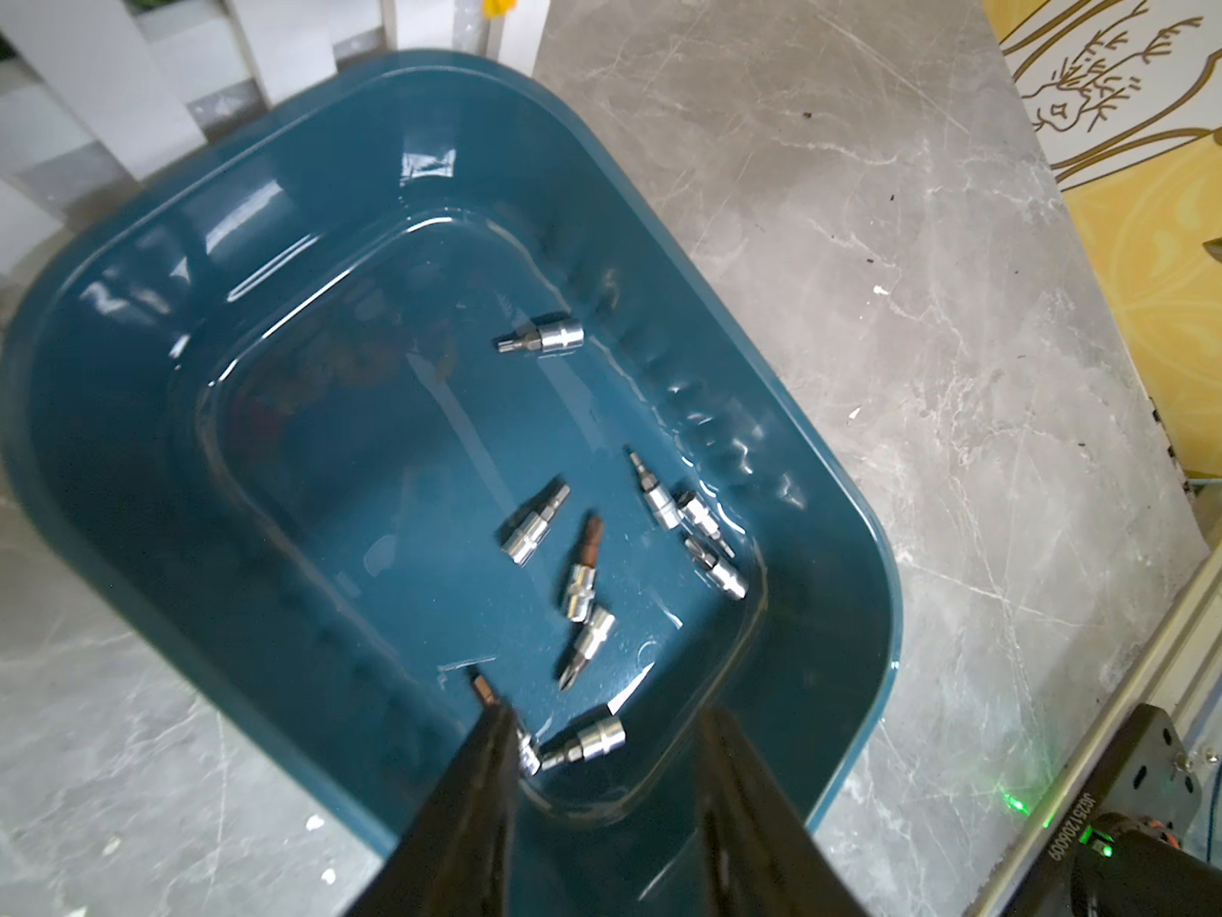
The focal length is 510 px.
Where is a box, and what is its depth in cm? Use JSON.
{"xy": [100, 413], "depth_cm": 12.8}
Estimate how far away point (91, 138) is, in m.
0.110
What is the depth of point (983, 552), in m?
0.293
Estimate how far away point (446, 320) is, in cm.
19.8
